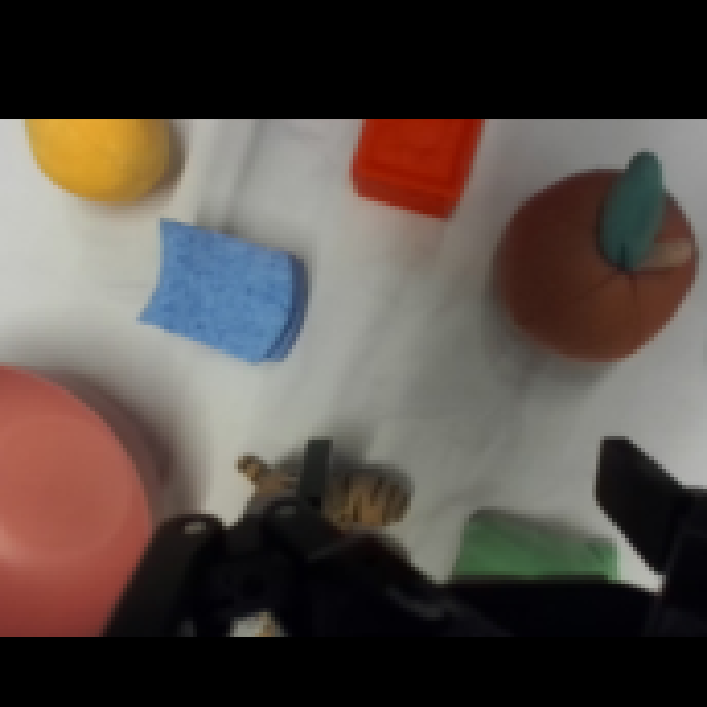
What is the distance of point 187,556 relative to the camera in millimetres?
92

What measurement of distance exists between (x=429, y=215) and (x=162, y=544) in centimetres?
24.3

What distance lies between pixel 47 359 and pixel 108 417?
0.085 m

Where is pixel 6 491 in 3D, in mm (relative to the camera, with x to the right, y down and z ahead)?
(-216, 87, 318)

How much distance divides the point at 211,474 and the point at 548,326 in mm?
218

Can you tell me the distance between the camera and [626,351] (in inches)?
9.35

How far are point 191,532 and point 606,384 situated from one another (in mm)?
269

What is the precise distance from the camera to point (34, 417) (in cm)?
31.2

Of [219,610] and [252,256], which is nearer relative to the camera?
[219,610]

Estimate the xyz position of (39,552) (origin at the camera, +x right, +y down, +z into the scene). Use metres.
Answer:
(-0.199, 0.127, 0.319)

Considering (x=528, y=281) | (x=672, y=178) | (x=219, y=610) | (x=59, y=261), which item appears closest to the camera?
(x=219, y=610)

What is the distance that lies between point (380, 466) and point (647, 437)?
165 mm

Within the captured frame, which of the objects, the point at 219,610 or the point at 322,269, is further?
the point at 322,269

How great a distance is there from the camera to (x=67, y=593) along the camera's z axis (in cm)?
31.0

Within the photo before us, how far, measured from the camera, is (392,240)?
297mm

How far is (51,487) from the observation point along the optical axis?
1.038 ft

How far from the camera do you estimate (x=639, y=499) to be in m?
0.122

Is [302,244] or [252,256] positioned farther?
[302,244]

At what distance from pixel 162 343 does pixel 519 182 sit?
0.764 ft

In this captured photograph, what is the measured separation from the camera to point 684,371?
11.41 inches

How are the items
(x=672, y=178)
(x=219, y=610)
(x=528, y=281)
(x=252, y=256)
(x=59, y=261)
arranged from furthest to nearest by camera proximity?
(x=59, y=261) > (x=672, y=178) > (x=252, y=256) > (x=528, y=281) > (x=219, y=610)

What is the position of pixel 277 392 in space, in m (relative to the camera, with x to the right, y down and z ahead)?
(-0.046, 0.024, 0.307)

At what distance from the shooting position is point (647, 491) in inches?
4.68
